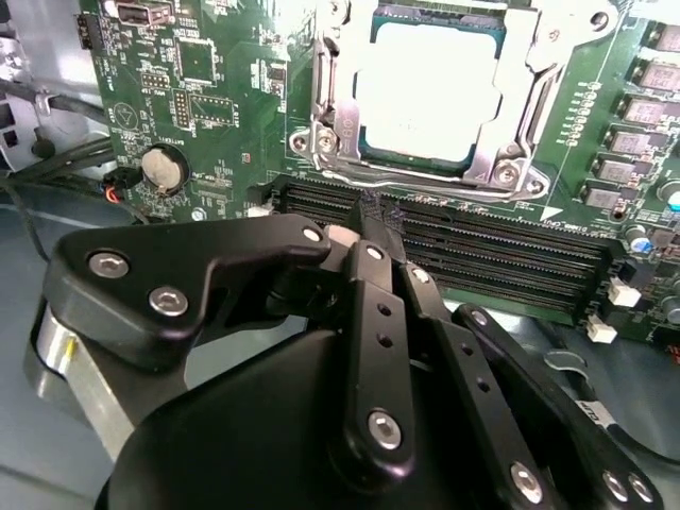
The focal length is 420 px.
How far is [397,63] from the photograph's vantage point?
141 millimetres

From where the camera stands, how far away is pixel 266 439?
0.201ft

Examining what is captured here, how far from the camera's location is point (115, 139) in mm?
200

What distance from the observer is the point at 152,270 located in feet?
0.248

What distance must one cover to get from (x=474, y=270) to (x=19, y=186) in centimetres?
25.9

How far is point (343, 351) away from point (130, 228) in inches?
1.88

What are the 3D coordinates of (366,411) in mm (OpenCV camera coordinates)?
(4, 24, 63)

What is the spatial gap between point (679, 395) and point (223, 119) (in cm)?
21.5

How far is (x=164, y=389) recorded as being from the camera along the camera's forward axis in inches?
2.70

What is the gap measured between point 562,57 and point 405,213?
7.7cm

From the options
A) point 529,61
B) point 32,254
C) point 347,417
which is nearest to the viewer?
point 347,417

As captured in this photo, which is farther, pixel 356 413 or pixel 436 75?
pixel 436 75

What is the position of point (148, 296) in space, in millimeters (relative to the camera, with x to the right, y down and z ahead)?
(-32, 7, 70)

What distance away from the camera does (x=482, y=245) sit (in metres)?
0.177

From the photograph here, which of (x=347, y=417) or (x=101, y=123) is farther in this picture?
(x=101, y=123)

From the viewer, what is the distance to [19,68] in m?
0.206

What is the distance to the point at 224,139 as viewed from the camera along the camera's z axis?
184mm
